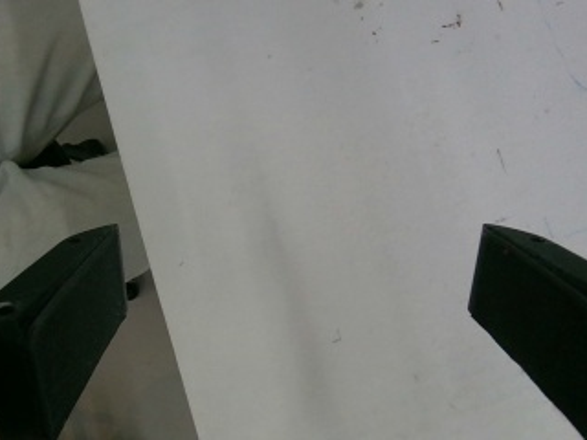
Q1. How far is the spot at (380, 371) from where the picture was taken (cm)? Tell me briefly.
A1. Depth: 24.8 cm.

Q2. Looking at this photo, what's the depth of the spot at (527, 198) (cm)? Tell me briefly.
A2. Somewhere near 26.5 cm.

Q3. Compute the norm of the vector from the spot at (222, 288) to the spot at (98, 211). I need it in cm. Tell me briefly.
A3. About 19.5 cm.

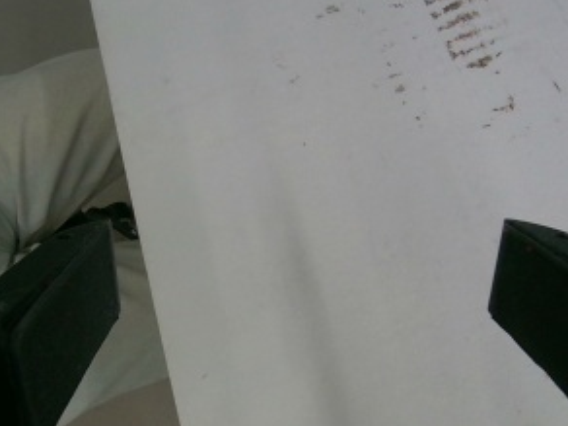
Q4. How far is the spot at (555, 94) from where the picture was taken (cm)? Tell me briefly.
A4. Depth: 26.8 cm.

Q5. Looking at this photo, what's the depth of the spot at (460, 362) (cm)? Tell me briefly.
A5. Somewhere near 23.3 cm.

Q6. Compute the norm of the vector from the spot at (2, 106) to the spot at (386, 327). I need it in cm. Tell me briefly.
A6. About 42.5 cm.

